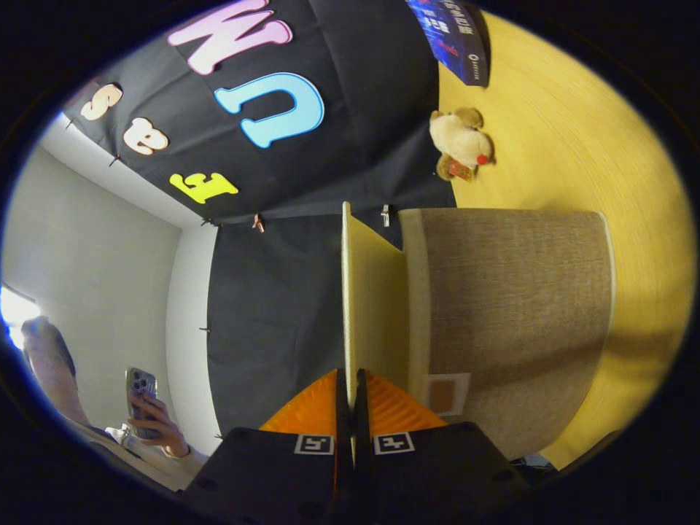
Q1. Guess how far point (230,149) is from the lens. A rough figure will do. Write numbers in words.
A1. thirty-one inches

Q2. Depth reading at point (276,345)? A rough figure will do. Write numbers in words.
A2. forty-three inches

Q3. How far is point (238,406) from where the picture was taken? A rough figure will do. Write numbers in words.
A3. forty inches

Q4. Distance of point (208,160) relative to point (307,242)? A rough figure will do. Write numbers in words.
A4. twenty-seven inches

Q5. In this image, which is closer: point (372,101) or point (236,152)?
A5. point (372,101)

